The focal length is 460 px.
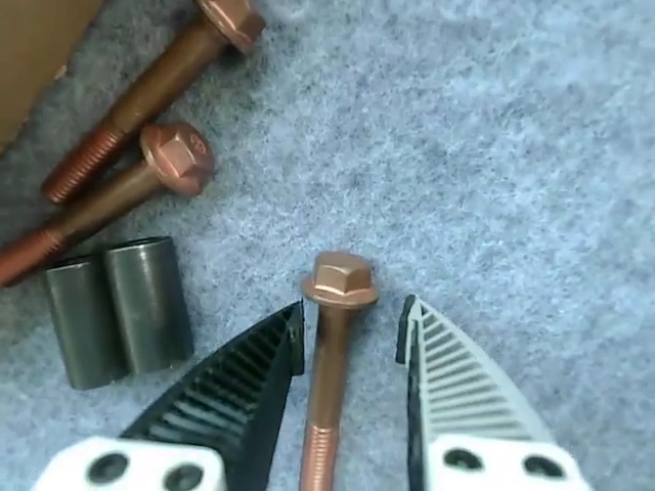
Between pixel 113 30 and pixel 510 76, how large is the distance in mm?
102

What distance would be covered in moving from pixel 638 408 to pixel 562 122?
0.08m

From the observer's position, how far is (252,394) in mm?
93

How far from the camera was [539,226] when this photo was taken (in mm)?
118

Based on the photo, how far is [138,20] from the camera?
12.0 centimetres

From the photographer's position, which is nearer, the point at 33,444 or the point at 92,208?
the point at 92,208

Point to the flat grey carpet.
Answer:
[491, 153]

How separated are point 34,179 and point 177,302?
55mm

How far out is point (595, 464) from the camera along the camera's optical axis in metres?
0.13

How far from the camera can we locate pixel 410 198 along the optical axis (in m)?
0.12

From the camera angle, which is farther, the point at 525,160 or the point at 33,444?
the point at 33,444

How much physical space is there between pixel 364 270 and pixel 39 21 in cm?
9.6

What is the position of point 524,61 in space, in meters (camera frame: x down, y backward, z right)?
(-0.044, -0.112, 0.048)

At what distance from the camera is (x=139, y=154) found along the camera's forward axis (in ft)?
0.41

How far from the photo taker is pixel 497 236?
0.12 m

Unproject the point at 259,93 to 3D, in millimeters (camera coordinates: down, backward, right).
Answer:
(-39, -119, -18)

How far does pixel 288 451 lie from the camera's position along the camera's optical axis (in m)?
0.14
